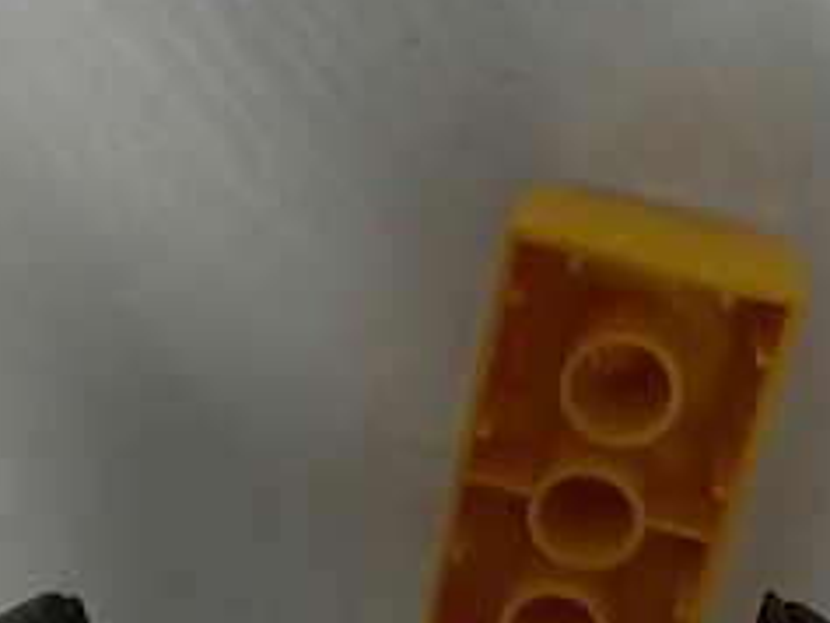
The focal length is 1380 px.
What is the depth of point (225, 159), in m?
0.166
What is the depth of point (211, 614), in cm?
19.5
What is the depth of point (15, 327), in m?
0.181
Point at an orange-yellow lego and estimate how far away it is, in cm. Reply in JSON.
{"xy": [600, 477], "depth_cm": 15.1}
